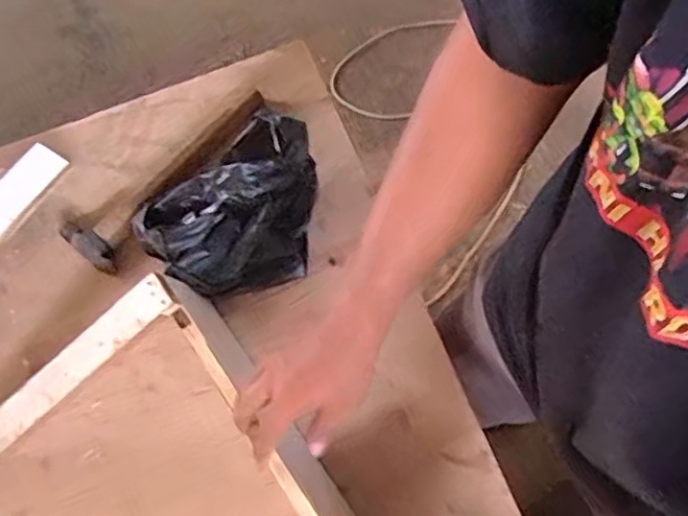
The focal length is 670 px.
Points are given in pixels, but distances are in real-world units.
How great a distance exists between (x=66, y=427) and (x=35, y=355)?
0.102m

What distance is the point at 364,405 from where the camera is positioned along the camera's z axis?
27.61 inches

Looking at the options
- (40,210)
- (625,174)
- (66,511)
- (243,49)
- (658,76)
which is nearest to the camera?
(658,76)

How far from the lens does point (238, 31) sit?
5.695 feet

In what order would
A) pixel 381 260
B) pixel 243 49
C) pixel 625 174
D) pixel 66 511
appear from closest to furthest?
pixel 625 174
pixel 381 260
pixel 66 511
pixel 243 49

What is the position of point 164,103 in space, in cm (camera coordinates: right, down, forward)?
(-23.9, -20.7, 89.9)

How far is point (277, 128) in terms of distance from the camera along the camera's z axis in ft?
2.464

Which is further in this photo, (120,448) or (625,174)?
(120,448)

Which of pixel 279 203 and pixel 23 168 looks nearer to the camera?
pixel 279 203

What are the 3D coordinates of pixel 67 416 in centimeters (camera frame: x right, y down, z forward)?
(-29.7, 17.0, 72.4)

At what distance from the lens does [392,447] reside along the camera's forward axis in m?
0.691

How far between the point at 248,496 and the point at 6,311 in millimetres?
377

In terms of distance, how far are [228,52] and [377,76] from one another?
39.4 centimetres

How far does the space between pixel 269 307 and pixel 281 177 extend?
0.475ft

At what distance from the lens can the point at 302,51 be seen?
2.970 ft

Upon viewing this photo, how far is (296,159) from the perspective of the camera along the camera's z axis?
741 millimetres

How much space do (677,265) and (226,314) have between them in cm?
53.1

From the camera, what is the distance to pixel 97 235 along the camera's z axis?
801 mm

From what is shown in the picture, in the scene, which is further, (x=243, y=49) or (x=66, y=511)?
(x=243, y=49)

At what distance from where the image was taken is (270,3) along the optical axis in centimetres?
177.6

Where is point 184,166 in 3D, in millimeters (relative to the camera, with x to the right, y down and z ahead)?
(-195, -112, 827)

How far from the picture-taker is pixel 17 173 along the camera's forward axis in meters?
0.828

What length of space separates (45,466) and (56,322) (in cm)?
16.9
